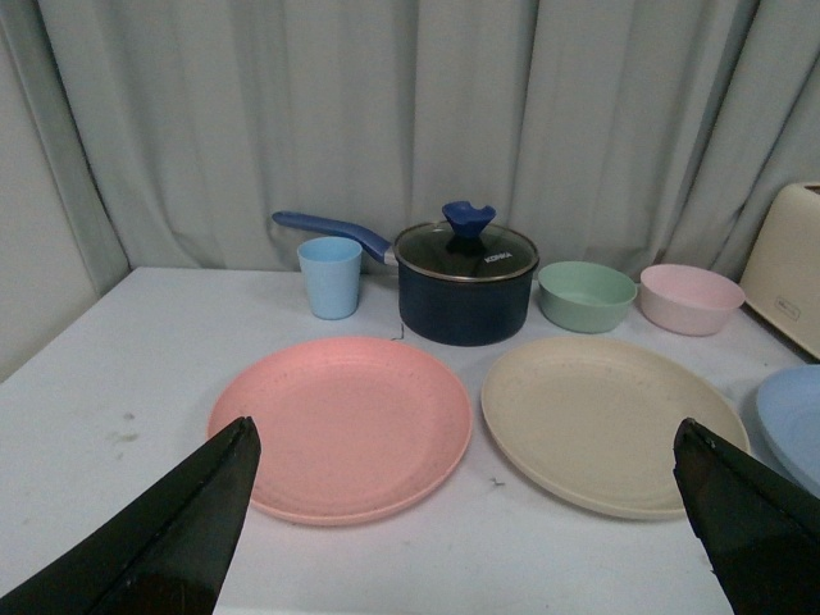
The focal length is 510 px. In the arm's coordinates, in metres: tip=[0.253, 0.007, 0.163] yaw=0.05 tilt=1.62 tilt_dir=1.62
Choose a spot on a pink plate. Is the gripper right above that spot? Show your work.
Pink plate: at (363, 419)
Spot straight below the gripper: below the picture
Offset right in the picture ≈ -0.040 m
Offset up in the picture ≈ 0.291 m
Picture right, in the arm's axes = (cos(yaw), sin(yaw)) = (cos(0.05), sin(0.05)) = (0.999, 0.050)
Picture up, in the arm's axes = (-sin(yaw), cos(yaw)) = (-0.050, 0.999)
Move = offset right × picture right + offset up × picture up = -0.040 × (0.999, 0.050) + 0.291 × (-0.050, 0.999) = (-0.055, 0.289) m
New position = tip + move = (0.253, 0.007) + (-0.055, 0.289) = (0.198, 0.296) m
Distance to move = √((-0.055)² + 0.289²) = 0.294 m
Lined up (within 0.02 m)? 0.294 ≥ 0.02, so no
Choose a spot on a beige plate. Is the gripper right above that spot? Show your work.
Beige plate: at (584, 413)
Spot straight below the gripper: below the picture
Offset right in the picture ≈ 0.167 m
Offset up in the picture ≈ 0.302 m
Picture right, in the arm's axes = (cos(yaw), sin(yaw)) = (cos(0.05), sin(0.05)) = (0.999, 0.050)
Picture up, in the arm's axes = (-sin(yaw), cos(yaw)) = (-0.050, 0.999)
Move = offset right × picture right + offset up × picture up = 0.167 × (0.999, 0.050) + 0.302 × (-0.050, 0.999) = (0.152, 0.310) m
New position = tip + move = (0.253, 0.007) + (0.152, 0.310) = (0.405, 0.317) m
Distance to move = √(0.152² + 0.310²) = 0.345 m
Lined up (within 0.02 m)? 0.345 ≥ 0.02, so no
